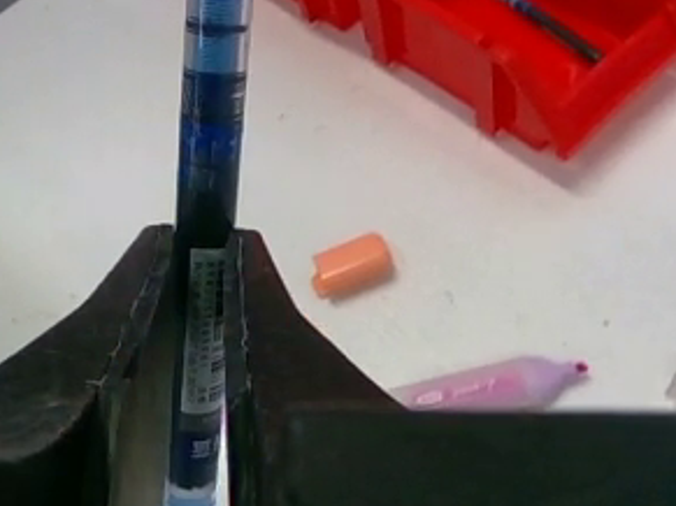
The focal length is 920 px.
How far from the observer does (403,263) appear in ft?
1.68

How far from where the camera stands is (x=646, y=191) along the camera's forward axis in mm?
513

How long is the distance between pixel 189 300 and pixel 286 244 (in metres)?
0.40

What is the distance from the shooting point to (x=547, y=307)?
1.594ft

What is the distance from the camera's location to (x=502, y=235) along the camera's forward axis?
1.679 feet

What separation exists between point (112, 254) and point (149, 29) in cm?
19.5

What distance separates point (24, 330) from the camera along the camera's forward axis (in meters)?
0.52

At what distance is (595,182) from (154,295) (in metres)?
0.45

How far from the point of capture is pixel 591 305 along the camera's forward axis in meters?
0.48

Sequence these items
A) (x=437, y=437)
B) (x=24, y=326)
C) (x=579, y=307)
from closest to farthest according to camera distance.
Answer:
(x=437, y=437) < (x=579, y=307) < (x=24, y=326)

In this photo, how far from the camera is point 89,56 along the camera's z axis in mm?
642

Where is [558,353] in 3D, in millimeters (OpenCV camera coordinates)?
(107, 48, 472)

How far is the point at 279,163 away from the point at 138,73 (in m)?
0.14

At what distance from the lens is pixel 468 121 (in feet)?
1.83

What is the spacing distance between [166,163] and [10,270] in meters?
0.12

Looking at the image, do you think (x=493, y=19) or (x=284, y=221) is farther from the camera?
(x=493, y=19)

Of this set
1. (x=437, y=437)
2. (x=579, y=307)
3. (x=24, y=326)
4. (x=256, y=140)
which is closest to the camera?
(x=437, y=437)

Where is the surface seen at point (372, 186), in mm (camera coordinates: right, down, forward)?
(20, -40, 542)

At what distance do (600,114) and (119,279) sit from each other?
44.0 cm

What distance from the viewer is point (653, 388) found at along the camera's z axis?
0.46 meters

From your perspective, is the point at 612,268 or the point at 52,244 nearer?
the point at 612,268

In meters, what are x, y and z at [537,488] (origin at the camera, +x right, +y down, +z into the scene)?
(0.007, 0.008, 0.034)

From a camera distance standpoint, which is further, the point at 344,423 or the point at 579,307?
the point at 579,307
